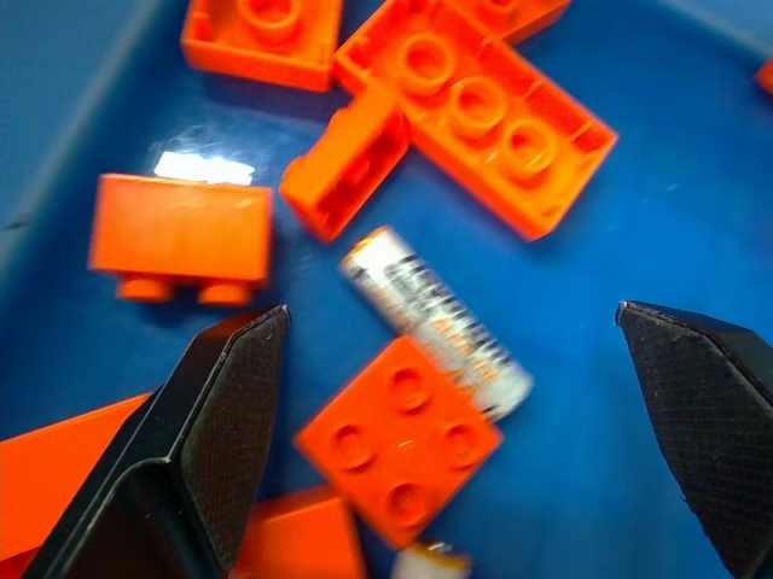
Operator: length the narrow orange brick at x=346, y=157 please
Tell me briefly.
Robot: 1.3 inches end to end.
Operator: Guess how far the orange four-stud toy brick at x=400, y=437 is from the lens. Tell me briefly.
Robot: Close to 3.7 inches.
